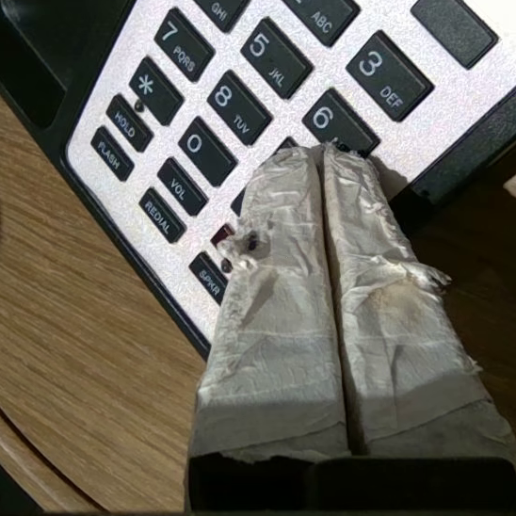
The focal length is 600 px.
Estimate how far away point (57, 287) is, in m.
0.24
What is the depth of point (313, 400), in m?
0.07
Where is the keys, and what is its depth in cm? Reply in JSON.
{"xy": [263, 60], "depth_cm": 12.9}
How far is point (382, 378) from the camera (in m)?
0.08
